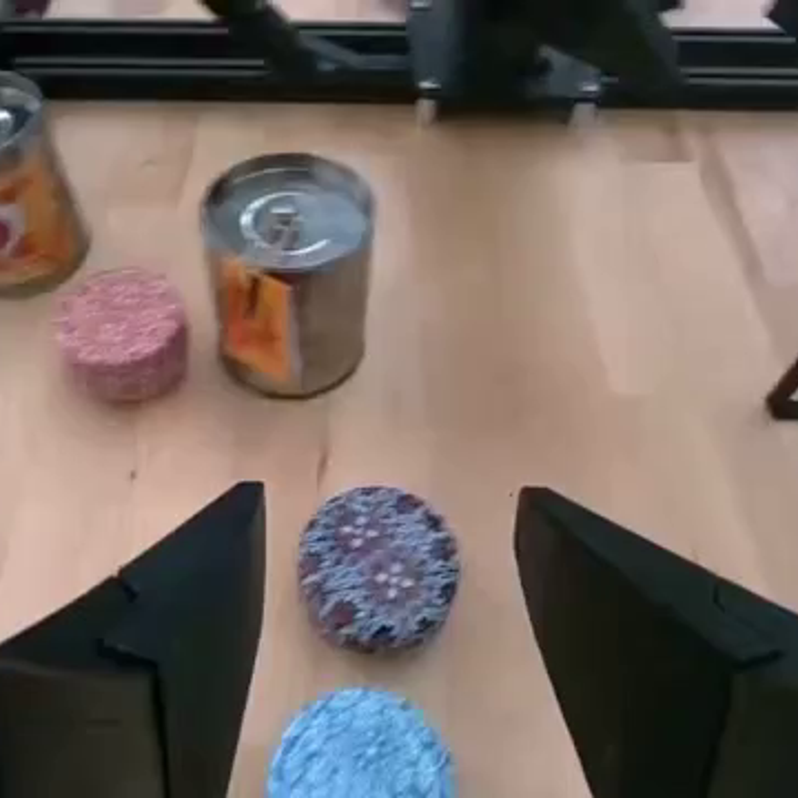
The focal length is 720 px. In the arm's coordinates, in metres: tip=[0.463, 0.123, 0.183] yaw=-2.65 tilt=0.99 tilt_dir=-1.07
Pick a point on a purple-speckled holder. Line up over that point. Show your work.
Purple-speckled holder: at (382, 568)
Going straight down, the gripper lands at: (370, 738)
Offset right in the image ≈ 0.006 m
Offset up in the image ≈ 0.058 m
Image right, in the arm's axes = (cos(yaw), sin(yaw)) = (cos(-2.65), sin(-2.65)) = (-0.882, -0.472)
Image up, in the arm's axes = (-sin(yaw), cos(yaw)) = (0.472, -0.882)
Move = offset right * image right + offset up * image up = 0.006 * (-0.882, -0.472) + 0.058 * (0.472, -0.882) = (0.022, -0.054) m
New position = tip + move = (0.463, 0.123) + (0.022, -0.054) = (0.485, 0.069) m
Distance to move = sqrt(0.022^2 + (-0.054)^2) = 0.058 m
Already lined up (within 0.02 m)? 0.058 >= 0.02, so no
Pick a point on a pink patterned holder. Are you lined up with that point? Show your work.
Pink patterned holder: at (120, 318)
Going straight down, the gripper lands at: (370, 738)
Offset right in the image ≈ -0.111 m
Offset up in the image ≈ 0.180 m
Image right, in the arm's axes = (cos(yaw), sin(yaw)) = (cos(-2.65), sin(-2.65)) = (-0.882, -0.472)
Image up, in the arm's axes = (-sin(yaw), cos(yaw)) = (0.472, -0.882)
Move = offset right * image right + offset up * image up = -0.111 * (-0.882, -0.472) + 0.180 * (0.472, -0.882) = (0.183, -0.106) m
New position = tip + move = (0.463, 0.123) + (0.183, -0.106) = (0.646, 0.017) m
Distance to move = sqrt(0.183^2 + (-0.106)^2) = 0.211 m
Lined up (within 0.02 m)? 0.211 >= 0.02, so no
